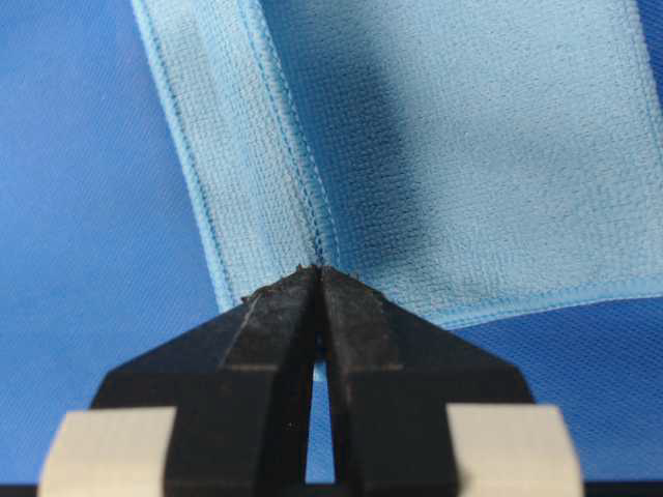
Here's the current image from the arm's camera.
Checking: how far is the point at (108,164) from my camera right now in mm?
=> Roughly 203 mm.
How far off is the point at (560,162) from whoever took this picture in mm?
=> About 180 mm.
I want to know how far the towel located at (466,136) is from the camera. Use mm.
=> 181 mm, roughly.
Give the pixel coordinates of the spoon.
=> I can't answer that: there isn't a spoon in the photo.
